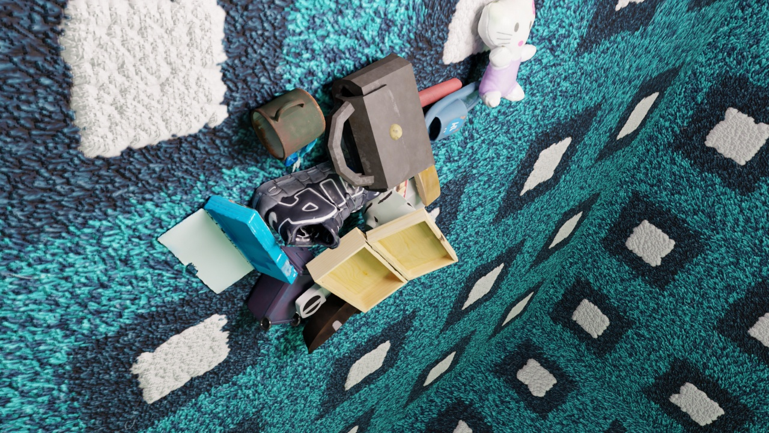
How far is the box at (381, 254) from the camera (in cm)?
113.0
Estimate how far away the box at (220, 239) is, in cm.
96.0
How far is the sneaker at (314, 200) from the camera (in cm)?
96.6
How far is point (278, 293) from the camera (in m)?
1.079
